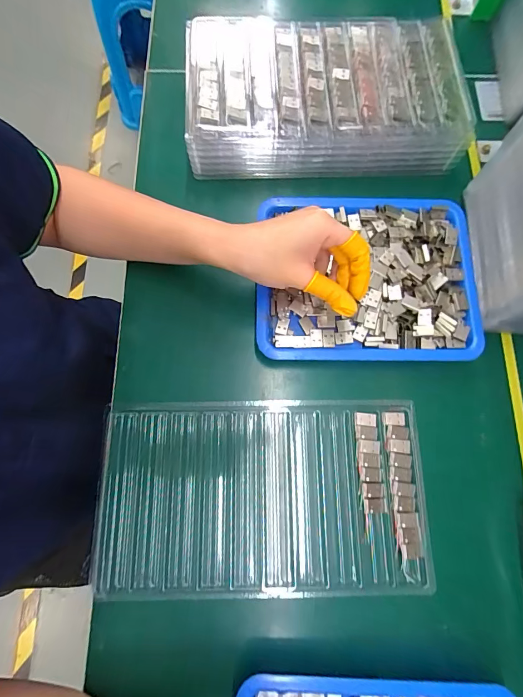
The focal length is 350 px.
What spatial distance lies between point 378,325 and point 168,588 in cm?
30.3

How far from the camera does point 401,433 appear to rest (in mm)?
323

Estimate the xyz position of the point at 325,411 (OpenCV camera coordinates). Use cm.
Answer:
(6.1, 6.0, 33.0)

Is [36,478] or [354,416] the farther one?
[354,416]

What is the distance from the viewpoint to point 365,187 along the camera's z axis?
416mm

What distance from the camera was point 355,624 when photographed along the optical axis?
0.29 meters

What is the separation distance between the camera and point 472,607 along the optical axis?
29.7cm

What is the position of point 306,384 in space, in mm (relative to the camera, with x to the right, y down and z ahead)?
(45, 36, 344)

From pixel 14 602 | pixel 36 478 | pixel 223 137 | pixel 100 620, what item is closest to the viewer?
pixel 36 478

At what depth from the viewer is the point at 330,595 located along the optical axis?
296 millimetres

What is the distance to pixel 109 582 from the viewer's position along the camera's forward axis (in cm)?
29.3

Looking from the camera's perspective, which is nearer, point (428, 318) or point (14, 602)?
point (428, 318)

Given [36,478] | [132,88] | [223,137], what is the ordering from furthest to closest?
1. [132,88]
2. [223,137]
3. [36,478]

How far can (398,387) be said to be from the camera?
0.34m

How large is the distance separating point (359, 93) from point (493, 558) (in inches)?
18.32

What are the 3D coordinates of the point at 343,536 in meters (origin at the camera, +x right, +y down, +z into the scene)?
(0.072, 0.167, 0.306)

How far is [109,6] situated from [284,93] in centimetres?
111.9

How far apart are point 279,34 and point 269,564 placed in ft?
1.77

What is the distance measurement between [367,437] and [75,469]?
0.917ft

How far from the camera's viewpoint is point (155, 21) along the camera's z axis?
449mm

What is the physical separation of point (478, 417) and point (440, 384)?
4.5cm

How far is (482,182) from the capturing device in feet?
1.20

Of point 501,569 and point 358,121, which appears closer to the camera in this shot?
point 501,569
